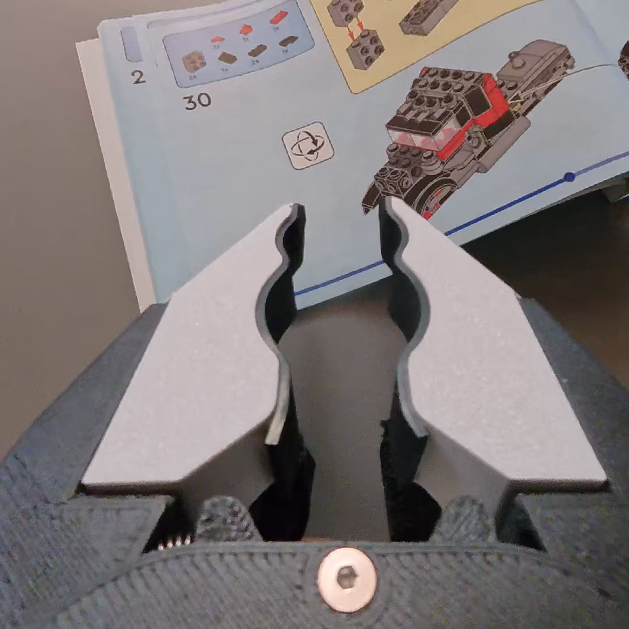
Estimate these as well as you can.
| distance pixel column 437, row 248 to pixel column 9, row 384 (m) | 0.13 |
| pixel column 323, row 209 → pixel column 400, row 299 length (m) | 0.07 |
| pixel column 437, row 248 or pixel column 323, row 209 farther away | pixel column 323, row 209 |
| pixel column 400, row 299 z distance from camera (m) | 0.11 |
| depth of pixel column 46, row 463 (m) | 0.07 |
| 3D distance between pixel column 46, row 463 and pixel column 578, row 315 (m) | 0.16 |
| depth to pixel column 385, row 622 (m) | 0.05 |
